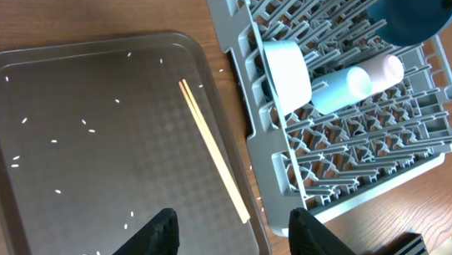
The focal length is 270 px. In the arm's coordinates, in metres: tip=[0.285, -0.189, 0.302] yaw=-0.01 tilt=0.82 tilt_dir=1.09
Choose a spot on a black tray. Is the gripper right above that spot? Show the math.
Black tray: pixel (137, 167)
Going straight down, the gripper lands at: (133, 202)
Error right in the image ~ 0.001 m
Error up in the image ~ 0.046 m
Image right, in the arm's axes = (cos(yaw), sin(yaw)) = (cos(-0.01), sin(-0.01)) = (1.000, -0.010)
Image up, in the arm's axes = (-sin(yaw), cos(yaw)) = (0.010, 1.000)
Move = error right * image right + error up * image up = 0.001 * (1.000, -0.010) + 0.046 * (0.010, 1.000) = (0.001, 0.046) m
New position = tip + move = (0.285, -0.189) + (0.001, 0.046) = (0.286, -0.143) m
Distance to move = sqrt(0.001**2 + 0.046**2) = 0.046 m
Lined up (within 0.02 m)? 0.046 >= 0.02, so no
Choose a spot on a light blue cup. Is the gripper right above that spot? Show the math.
Light blue cup: pixel (348, 88)
Going straight down, the gripper lands at: (133, 202)
Error right in the image ~ 0.300 m
Error up in the image ~ 0.179 m
Image right, in the arm's axes = (cos(yaw), sin(yaw)) = (cos(-0.01), sin(-0.01)) = (1.000, -0.010)
Image up, in the arm's axes = (-sin(yaw), cos(yaw)) = (0.010, 1.000)
Move = error right * image right + error up * image up = 0.300 * (1.000, -0.010) + 0.179 * (0.010, 1.000) = (0.302, 0.176) m
New position = tip + move = (0.285, -0.189) + (0.302, 0.176) = (0.587, -0.013) m
Distance to move = sqrt(0.302**2 + 0.176**2) = 0.350 m
Lined up (within 0.02 m)? 0.350 >= 0.02, so no
